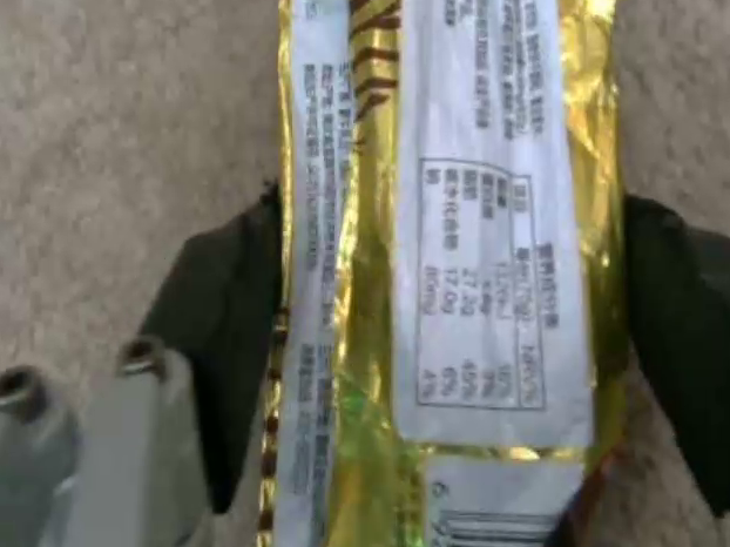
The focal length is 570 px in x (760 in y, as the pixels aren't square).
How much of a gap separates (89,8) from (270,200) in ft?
0.162

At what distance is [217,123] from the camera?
0.116 metres

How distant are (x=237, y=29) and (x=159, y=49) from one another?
1.6cm

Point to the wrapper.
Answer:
(461, 162)

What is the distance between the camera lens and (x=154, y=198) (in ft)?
0.384

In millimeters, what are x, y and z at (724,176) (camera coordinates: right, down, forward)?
(72, -14, 109)

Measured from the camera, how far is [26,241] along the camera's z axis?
11.7 cm

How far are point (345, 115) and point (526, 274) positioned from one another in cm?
4.2

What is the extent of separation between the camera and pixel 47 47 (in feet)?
0.392

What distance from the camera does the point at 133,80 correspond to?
0.385 feet

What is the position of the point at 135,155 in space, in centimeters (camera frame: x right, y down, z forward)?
(-4.6, -1.8, 11.7)

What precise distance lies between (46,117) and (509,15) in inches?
3.72

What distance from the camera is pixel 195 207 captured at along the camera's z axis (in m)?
0.117

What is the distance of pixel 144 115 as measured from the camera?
117 millimetres

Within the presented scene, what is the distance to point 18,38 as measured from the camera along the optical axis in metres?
0.120
